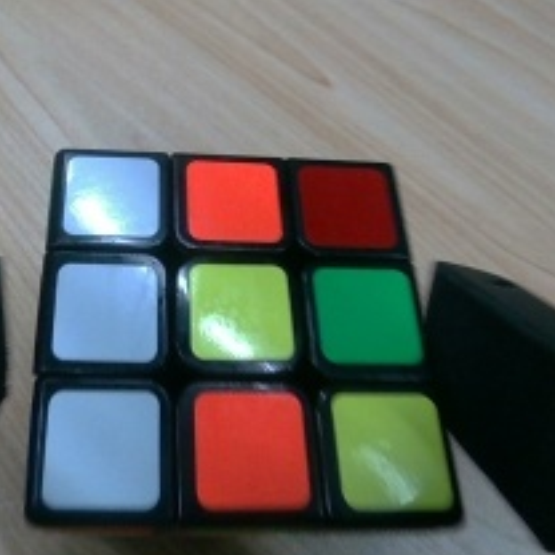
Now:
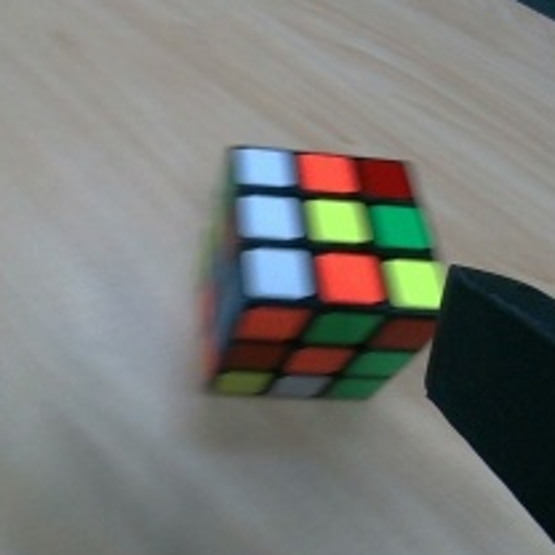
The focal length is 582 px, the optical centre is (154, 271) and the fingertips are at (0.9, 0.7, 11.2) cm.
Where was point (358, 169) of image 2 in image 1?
[290, 188]
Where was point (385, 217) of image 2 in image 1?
[329, 295]
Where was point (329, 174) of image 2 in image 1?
[233, 203]
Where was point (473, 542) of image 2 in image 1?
out of view
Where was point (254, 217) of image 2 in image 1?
[73, 311]
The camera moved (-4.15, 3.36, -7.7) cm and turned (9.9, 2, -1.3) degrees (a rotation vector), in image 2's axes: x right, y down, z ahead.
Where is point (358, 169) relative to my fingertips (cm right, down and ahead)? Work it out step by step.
In image 1: (290, 188)
Lens distortion: small
Without the rotation = (290, 188) rotated by (-9.9, -2, 1.3) degrees = (268, 292)
Parallax in y = 292 − 169 = 123 px
Pixels from centre = 292 − 271 = 21 px
Depth = (focal length × move down − pixels from centre × move ahead) ÷ parallax = (582 × 3.36 − 21 × (-7.7)) ÷ 123 = (1955.52 − (-161.7)) ÷ 123 = 2117.22 ÷ 123 = 17.2 cm
Right of the camera = (x − centre x) × depth ÷ focal length = (358 − 154) × 17.2 ÷ 582 = 6.0 cm
Down from the camera = (y − centre y) × depth ÷ focal length = (169 − 271) × 17.2 ÷ 582 = -3.0 cm
Offset = (right, down, depth) − fingertips = (6.0, -3.0, 17.2) − (0.9, 0.7, 11.2) = (5.1, -3.7, 6.0) cm
Would the fingertips close on that exact spot? no
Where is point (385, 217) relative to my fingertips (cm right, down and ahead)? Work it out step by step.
In image 1: (329, 295)
Lens distortion: small
Without the rotation = (329, 295) rotated by (-9.9, -2, 1.3) degrees = (309, 401)
Parallax in y = 401 − 217 = 184 px
Pixels from centre = 401 − 271 = 130 px
Depth = (focal length × move down − pixels from centre × move ahead) ÷ parallax = (582 × 3.36 − 130 × (-7.7)) ÷ 184 = (1955.52 − (-1001)) ÷ 184 = 2956.52 ÷ 184 = 16.1 cm
Right of the camera = (x − centre x) × depth ÷ focal length = (385 − 154) × 16.1 ÷ 582 = 6.4 cm
Down from the camera = (y − centre y) × depth ÷ focal length = (217 − 271) × 16.1 ÷ 582 = -1.5 cm
Offset = (right, down, depth) − fingertips = (6.4, -1.5, 16.1) − (0.9, 0.7, 11.2) = (5.5, -2.2, 4.9) cm
Would the fingertips close on that exact spot? no
